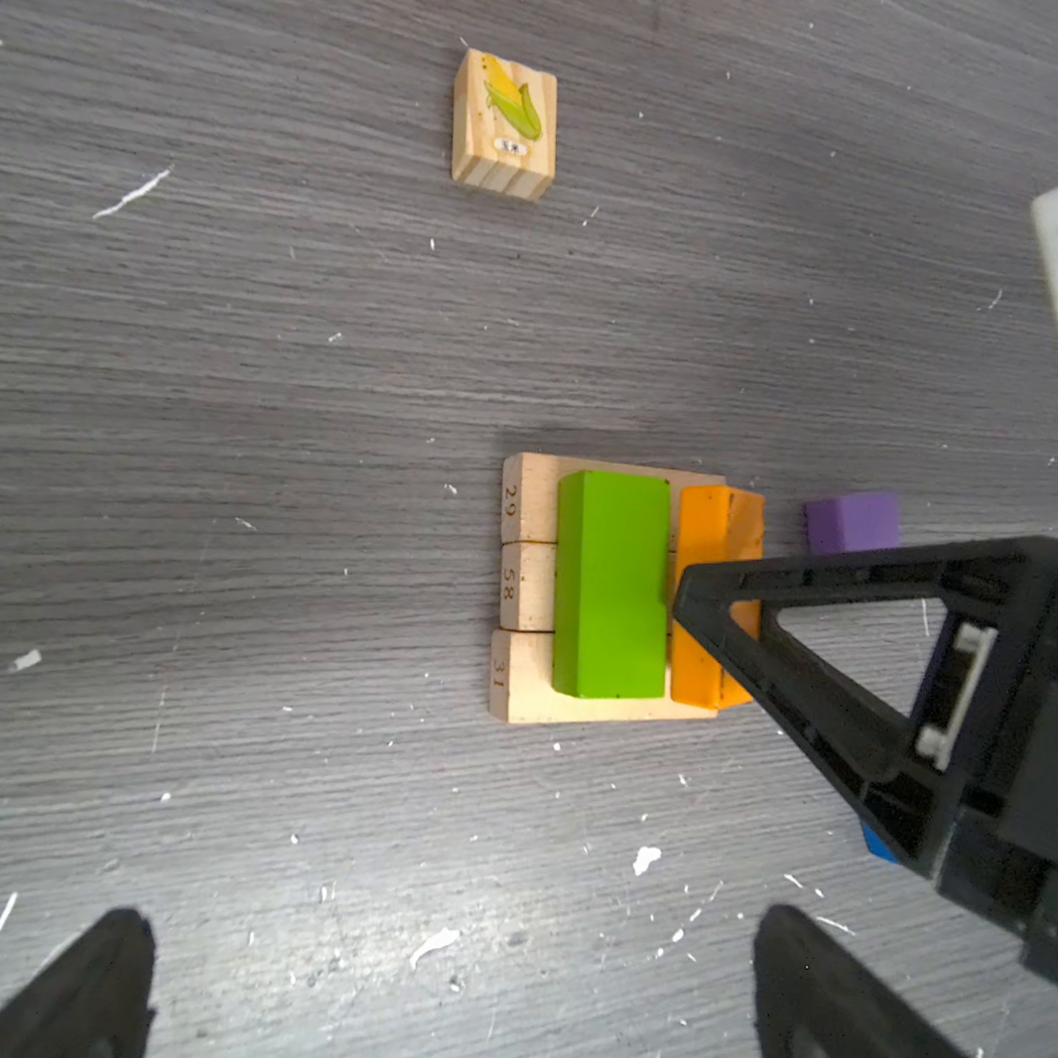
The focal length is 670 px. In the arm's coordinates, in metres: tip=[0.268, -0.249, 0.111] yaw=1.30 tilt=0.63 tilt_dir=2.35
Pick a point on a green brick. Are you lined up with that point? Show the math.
Green brick: pixel (611, 583)
Spot straight below the gripper: (314, 791)
Error right in the image ~ 0.077 m
Error up in the image ~ 0.054 m
Image right, in the arm's axes = (cos(yaw), sin(yaw)) = (cos(1.30), sin(1.30)) = (0.267, 0.964)
Image up, in the arm's axes = (-sin(yaw), cos(yaw)) = (-0.964, 0.267)
Move = error right * image right + error up * image up = 0.077 * (0.267, 0.964) + 0.054 * (-0.964, 0.267) = (-0.031, 0.089) m
New position = tip + move = (0.268, -0.249) + (-0.031, 0.089) = (0.237, -0.160) m
Length of the move = sqrt((-0.031)**2 + 0.089**2) = 0.094 m
Lined up (within 0.02 m)? 0.094 >= 0.02, so no
